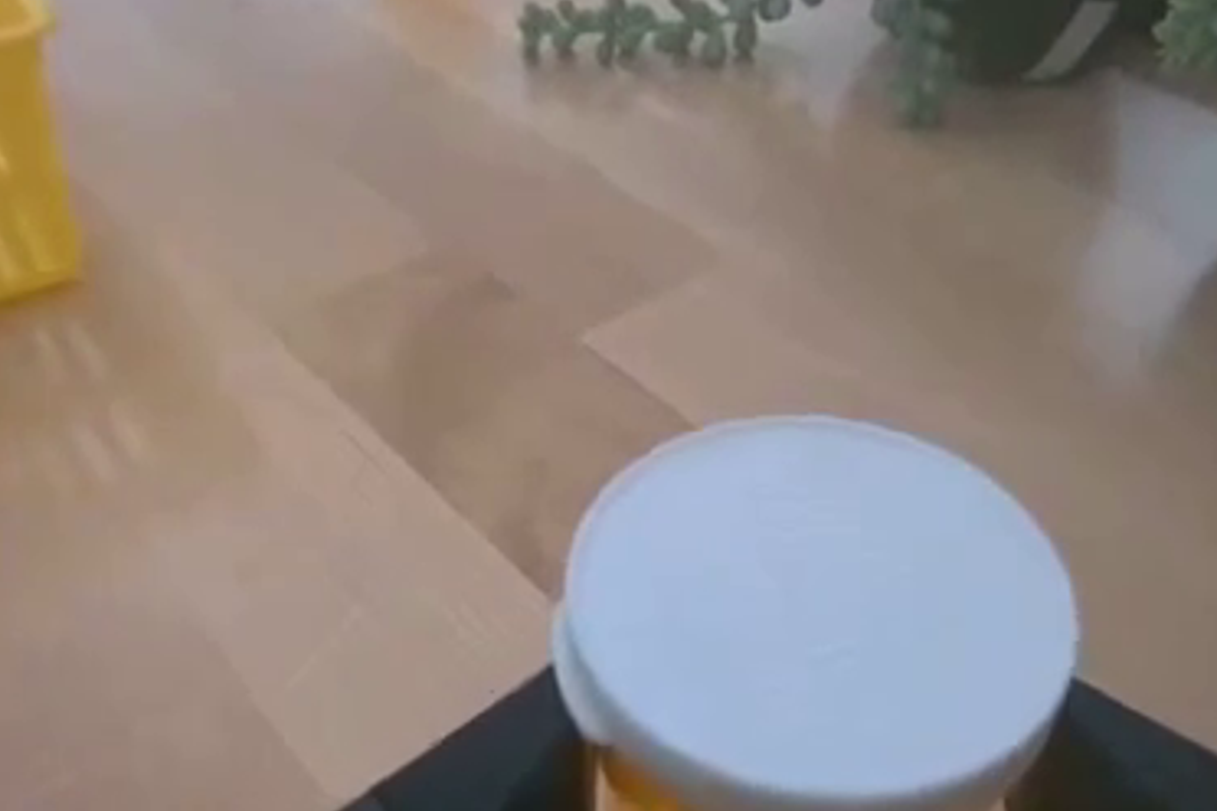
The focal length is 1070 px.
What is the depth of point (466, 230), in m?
0.259
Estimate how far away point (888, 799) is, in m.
0.079
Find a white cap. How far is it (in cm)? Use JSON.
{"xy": [816, 632], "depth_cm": 8.8}
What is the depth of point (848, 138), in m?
0.300
